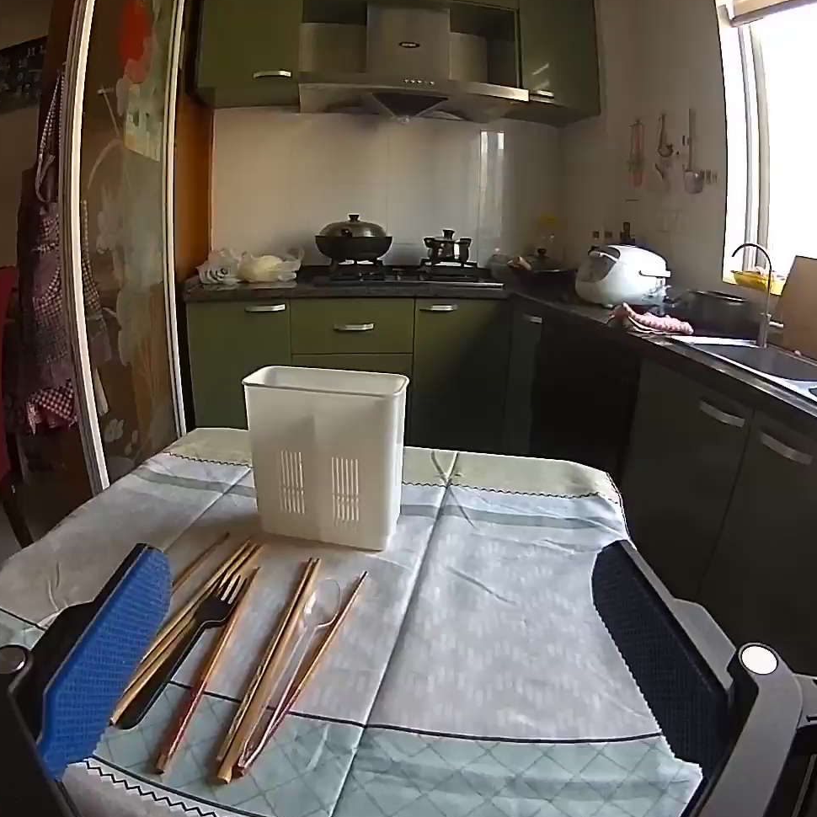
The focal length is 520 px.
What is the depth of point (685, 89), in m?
1.412
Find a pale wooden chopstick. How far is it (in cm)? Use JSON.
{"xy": [311, 664], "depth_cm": 33.8}
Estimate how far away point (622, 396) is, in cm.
123.5
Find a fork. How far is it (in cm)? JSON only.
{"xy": [212, 611], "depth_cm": 38.4}
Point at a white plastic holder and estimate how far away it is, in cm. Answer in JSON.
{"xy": [325, 432], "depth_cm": 44.7}
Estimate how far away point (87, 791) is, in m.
0.209
